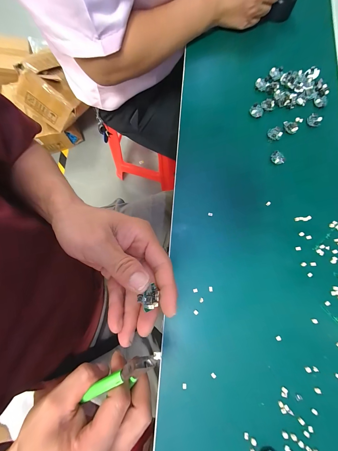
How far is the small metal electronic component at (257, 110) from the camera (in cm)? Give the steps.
Opposite edges: (249, 111), (264, 111)
Real span ≈ 2.7 cm
Apparent span = 264 − 249 = 15 px
Focal length ≈ 200 px
Depth = focal length × real span ÷ apparent span = 200 × 2.7 ÷ 15 = 36.0 cm
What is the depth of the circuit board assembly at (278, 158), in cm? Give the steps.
Opposite edges: (270, 157), (285, 157)
Real span ≈ 2.6 cm
Apparent span = 285 − 270 = 15 px
Depth = focal length × real span ÷ apparent span = 200 × 2.6 ÷ 15 = 34.7 cm
